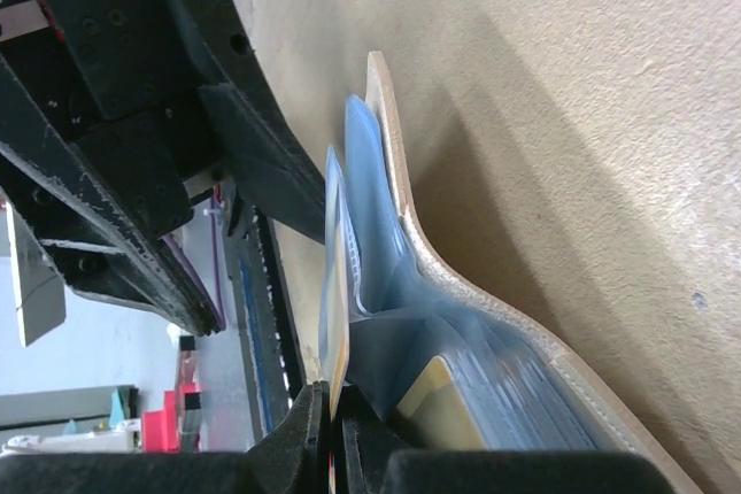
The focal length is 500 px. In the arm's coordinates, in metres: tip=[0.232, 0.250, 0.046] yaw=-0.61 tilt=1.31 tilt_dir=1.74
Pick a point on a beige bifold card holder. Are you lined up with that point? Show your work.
Beige bifold card holder: pixel (475, 381)
Going straight down, the gripper lands at: (445, 393)
Error right in the image ≈ 0.036 m
Error up in the image ≈ 0.010 m
Image right, in the arm's axes = (cos(yaw), sin(yaw)) = (cos(-0.61), sin(-0.61)) = (0.820, -0.573)
Image up, in the arm's axes = (-sin(yaw), cos(yaw)) = (0.573, 0.820)
Move = error right × image right + error up × image up = 0.036 × (0.820, -0.573) + 0.010 × (0.573, 0.820) = (0.035, -0.012) m
New position = tip + move = (0.232, 0.250) + (0.035, -0.012) = (0.267, 0.238) m
Distance to move = √(0.035² + (-0.012)²) = 0.037 m
Lined up (within 0.02 m)? 0.037 ≥ 0.02, so no
